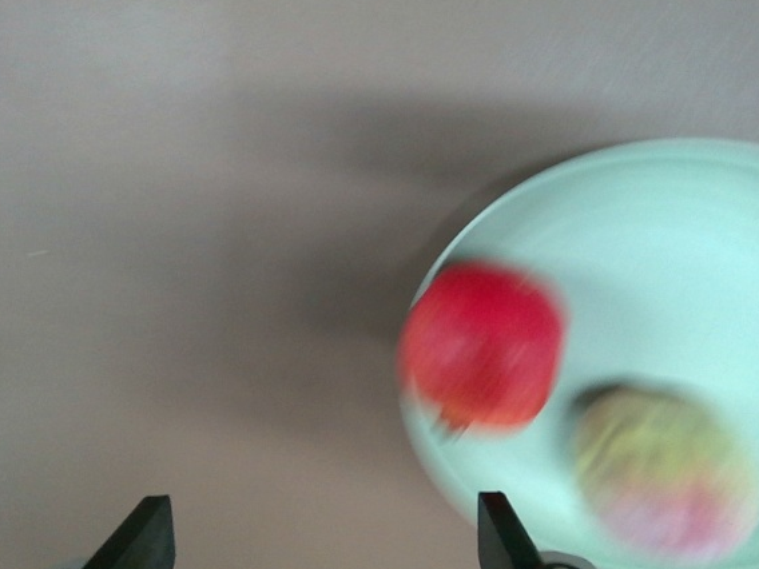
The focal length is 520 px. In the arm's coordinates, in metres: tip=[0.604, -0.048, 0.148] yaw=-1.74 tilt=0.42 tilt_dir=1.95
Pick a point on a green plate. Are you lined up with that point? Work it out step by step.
Green plate: at (658, 237)
Going straight down, the gripper lands at: (430, 339)
Gap right in the image ≈ 0.105 m
Gap up in the image ≈ 0.065 m
Image right, in the arm's axes = (cos(yaw), sin(yaw)) = (cos(-1.74), sin(-1.74)) = (-0.168, -0.986)
Image up, in the arm's axes = (-sin(yaw), cos(yaw)) = (0.986, -0.168)
Move = gap right * image right + gap up * image up = 0.105 * (-0.168, -0.986) + 0.065 * (0.986, -0.168) = (0.046, -0.114) m
New position = tip + move = (0.604, -0.048) + (0.046, -0.114) = (0.650, -0.162) m
Length of the move = sqrt(0.046^2 + (-0.114)^2) = 0.123 m
Lined up (within 0.02 m)? 0.123 >= 0.02, so no
